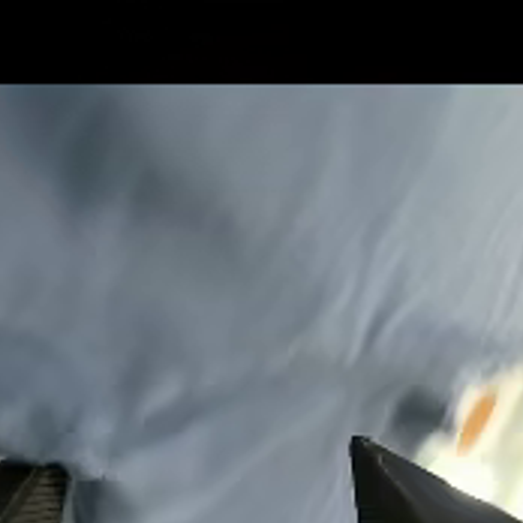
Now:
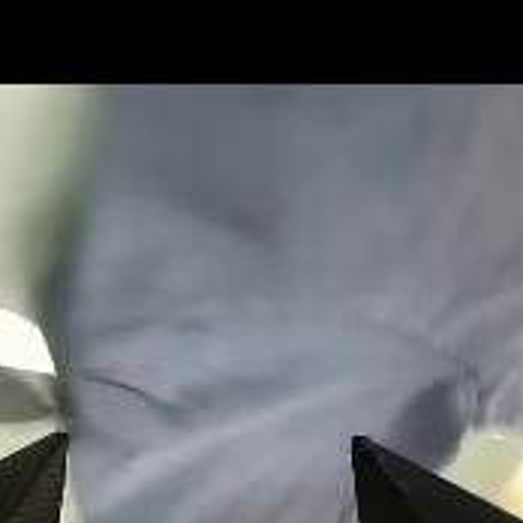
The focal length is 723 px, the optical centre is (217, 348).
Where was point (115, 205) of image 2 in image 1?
out of view
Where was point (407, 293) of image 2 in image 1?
[188, 373]
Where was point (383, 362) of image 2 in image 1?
[194, 458]
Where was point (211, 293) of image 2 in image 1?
out of view
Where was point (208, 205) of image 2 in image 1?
out of view
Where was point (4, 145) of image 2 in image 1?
out of view
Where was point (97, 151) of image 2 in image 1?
out of view
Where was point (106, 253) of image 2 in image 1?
out of view
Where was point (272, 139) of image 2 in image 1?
out of view
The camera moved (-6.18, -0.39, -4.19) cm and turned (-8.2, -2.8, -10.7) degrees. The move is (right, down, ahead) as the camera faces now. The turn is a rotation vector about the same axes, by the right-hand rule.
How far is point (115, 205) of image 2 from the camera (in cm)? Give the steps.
In image 1: out of view, so can't triangulate
Depth ≈ 15.2 cm
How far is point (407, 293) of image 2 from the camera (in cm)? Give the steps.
In image 1: (188, 373)
Lens distortion: small
With the camera's turn undone = (188, 373) rotated by (8.2, 2.8, 10.7) degrees = (229, 267)
Shift in x = 229 - 407 = -178 px
Pixels from centre = 229 - 217 = 12 px
Depth = (focal length × move right - pixels from centre × move ahead) / shift = (723 × (-6.18) - 12 × (-4.19)) / (-178) = (-4468.14 - (-50.28)) / (-178) = -4417.86 / (-178) = 24.8 cm
